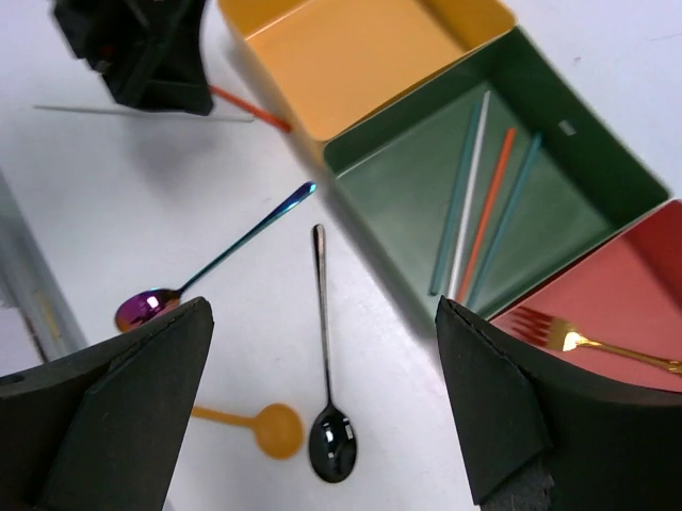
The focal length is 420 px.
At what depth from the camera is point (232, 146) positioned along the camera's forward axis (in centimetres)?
40.3

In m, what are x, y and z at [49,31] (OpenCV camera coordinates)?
(-0.317, -0.250, 0.449)

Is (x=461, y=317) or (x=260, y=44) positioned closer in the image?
(x=461, y=317)

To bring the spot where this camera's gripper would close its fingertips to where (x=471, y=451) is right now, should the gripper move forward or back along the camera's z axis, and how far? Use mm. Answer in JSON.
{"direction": "back", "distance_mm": 39}

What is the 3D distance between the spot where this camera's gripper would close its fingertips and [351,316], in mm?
213

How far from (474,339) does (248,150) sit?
13.47 inches

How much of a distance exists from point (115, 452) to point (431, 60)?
42.6 centimetres

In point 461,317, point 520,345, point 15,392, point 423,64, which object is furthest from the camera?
point 423,64

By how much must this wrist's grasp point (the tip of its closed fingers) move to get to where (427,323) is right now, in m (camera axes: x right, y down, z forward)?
(0.076, 0.033, 0.186)

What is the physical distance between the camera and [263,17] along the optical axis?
0.419 m

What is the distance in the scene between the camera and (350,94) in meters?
0.407

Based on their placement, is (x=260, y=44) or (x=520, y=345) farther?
(x=260, y=44)

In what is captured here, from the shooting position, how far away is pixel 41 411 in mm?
65

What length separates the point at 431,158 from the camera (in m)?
0.386

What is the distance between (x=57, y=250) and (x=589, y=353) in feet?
1.586

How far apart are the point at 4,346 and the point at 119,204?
159mm

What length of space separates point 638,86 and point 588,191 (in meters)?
0.126

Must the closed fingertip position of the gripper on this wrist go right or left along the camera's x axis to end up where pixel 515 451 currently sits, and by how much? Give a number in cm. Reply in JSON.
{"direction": "right", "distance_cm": 4.1}

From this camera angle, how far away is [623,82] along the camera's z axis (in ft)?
1.296

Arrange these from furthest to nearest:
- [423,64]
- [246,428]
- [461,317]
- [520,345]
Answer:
[423,64], [246,428], [461,317], [520,345]

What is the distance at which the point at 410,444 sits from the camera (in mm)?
334

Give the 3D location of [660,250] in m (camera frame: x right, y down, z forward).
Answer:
(0.260, -0.009, 0.337)

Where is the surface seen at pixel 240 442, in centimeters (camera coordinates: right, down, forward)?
(-8.3, 14.8, 34.1)

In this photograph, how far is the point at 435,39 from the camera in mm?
415

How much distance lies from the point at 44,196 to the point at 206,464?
29.9cm

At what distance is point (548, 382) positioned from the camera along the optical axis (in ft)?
0.247

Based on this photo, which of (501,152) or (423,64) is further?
(423,64)
